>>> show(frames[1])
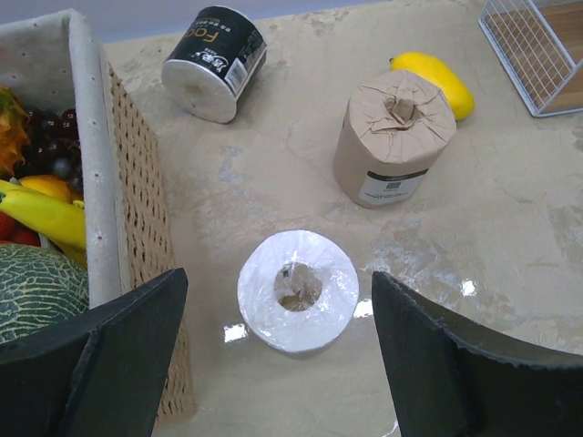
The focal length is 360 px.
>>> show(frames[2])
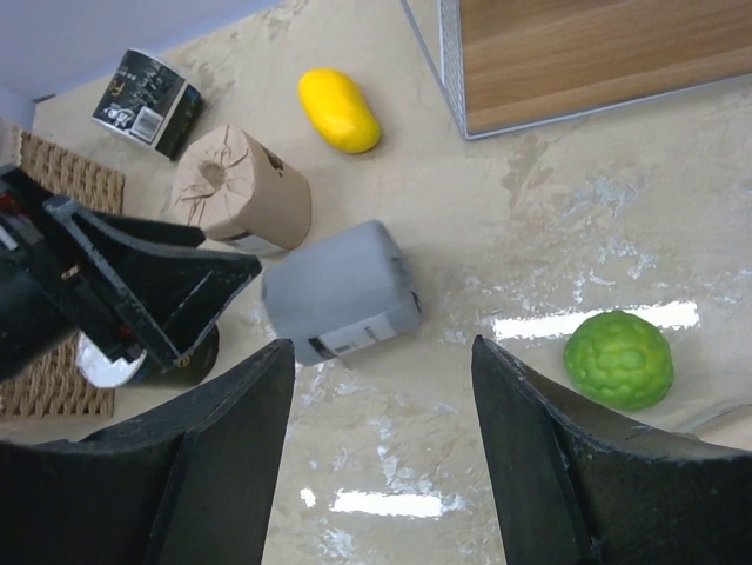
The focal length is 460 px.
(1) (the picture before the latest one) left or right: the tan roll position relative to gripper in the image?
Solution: right
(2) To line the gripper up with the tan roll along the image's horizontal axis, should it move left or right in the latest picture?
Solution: left
